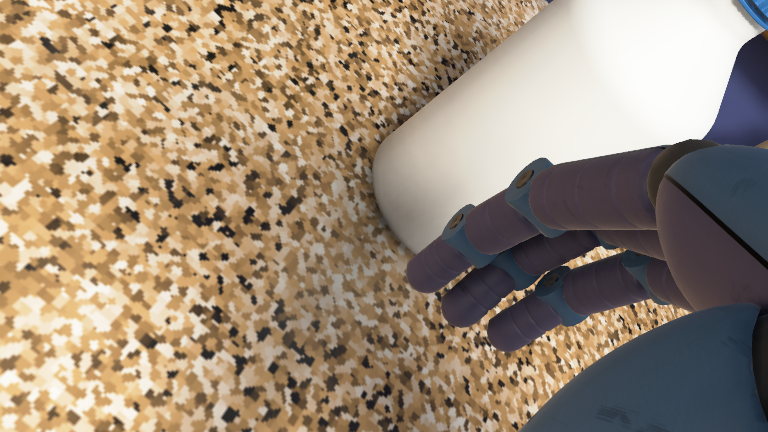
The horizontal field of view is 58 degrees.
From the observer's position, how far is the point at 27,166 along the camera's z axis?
269 mm

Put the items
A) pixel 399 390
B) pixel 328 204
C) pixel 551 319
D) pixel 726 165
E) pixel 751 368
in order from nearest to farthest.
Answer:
pixel 751 368
pixel 726 165
pixel 551 319
pixel 399 390
pixel 328 204

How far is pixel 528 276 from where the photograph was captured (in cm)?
21.6

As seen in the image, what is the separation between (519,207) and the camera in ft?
0.597

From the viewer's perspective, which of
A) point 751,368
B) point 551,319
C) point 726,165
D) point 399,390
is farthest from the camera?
point 399,390

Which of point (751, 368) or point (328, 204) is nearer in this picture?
point (751, 368)

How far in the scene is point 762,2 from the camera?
0.255m

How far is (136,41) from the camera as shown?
32.7 centimetres

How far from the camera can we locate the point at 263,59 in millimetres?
374

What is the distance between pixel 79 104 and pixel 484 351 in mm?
240

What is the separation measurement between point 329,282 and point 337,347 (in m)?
0.033

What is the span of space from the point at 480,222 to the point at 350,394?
150 millimetres

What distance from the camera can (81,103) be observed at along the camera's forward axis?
29.5 centimetres

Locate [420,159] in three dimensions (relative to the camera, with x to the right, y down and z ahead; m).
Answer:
(0.019, -0.029, 0.348)

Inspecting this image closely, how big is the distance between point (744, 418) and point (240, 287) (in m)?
0.252

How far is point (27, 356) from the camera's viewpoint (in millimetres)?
241

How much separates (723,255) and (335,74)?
1.081 feet

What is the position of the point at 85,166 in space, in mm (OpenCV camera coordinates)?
(-124, -20, 284)

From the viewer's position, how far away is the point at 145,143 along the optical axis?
306 millimetres

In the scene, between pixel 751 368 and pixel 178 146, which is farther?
pixel 178 146

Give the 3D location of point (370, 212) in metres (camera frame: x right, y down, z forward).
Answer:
(-0.007, -0.002, 0.374)

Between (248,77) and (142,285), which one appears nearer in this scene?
(142,285)

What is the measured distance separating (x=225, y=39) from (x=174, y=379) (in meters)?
0.183
